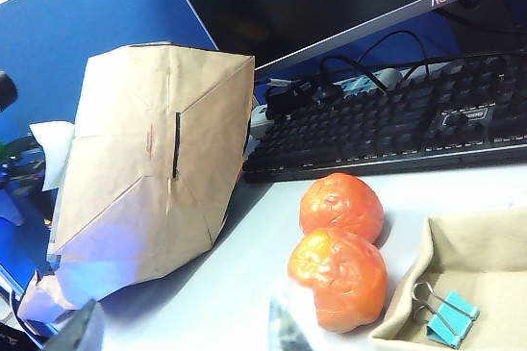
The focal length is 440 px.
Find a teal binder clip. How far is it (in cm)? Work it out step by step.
Pixel: (451, 322)
Opposite edges: (427, 331), (452, 290)
Apparent size = sqrt((452 - 427)^2 + (331 - 290)^2) = 48 px
Physical size ≈ 3.4 cm
Depth = focal length * physical size / apparent size = 440 * 3.4 / 48 = 31.2 cm
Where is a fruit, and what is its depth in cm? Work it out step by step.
Pixel: (338, 201)
Opposite edges: (301, 200), (382, 211)
Apparent size = sqrt((382 - 301)^2 + (211 - 200)^2) = 82 px
Physical size ≈ 7.2 cm
Depth = focal length * physical size / apparent size = 440 * 7.2 / 82 = 38.6 cm
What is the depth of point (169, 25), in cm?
89.5
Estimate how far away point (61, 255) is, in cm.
46.1
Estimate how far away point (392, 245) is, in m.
0.393
